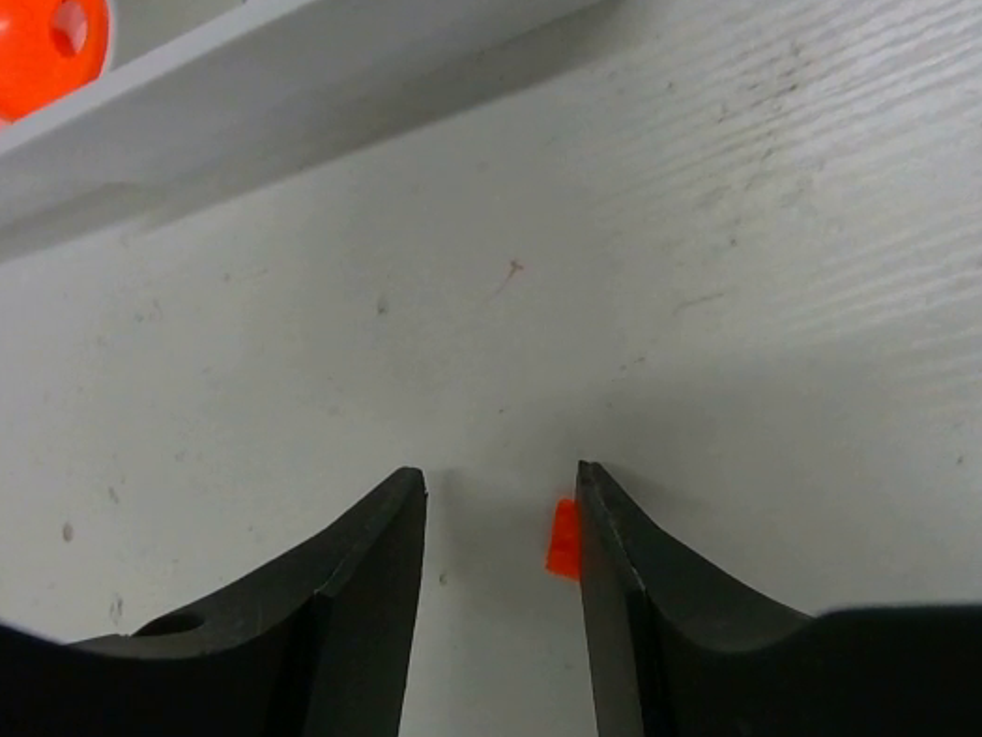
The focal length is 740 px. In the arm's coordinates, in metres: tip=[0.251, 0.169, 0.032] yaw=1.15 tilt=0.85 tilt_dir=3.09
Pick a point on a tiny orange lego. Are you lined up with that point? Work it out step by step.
Tiny orange lego: at (563, 539)
Going straight down, the gripper lands at: (521, 469)
Offset right in the picture ≈ 0.011 m
Offset up in the picture ≈ -0.014 m
Picture right, in the arm's axes = (cos(yaw), sin(yaw)) = (cos(1.15), sin(1.15)) = (0.408, 0.913)
Picture up, in the arm's axes = (-sin(yaw), cos(yaw)) = (-0.913, 0.408)
Move = offset right × picture right + offset up × picture up = 0.011 × (0.408, 0.913) + (-0.014) × (-0.913, 0.408) = (0.017, 0.004) m
New position = tip + move = (0.251, 0.169) + (0.017, 0.004) = (0.268, 0.173) m
Distance to move = √(0.017² + 0.004²) = 0.017 m
Lined up (within 0.02 m)? 0.017 < 0.02, so yes
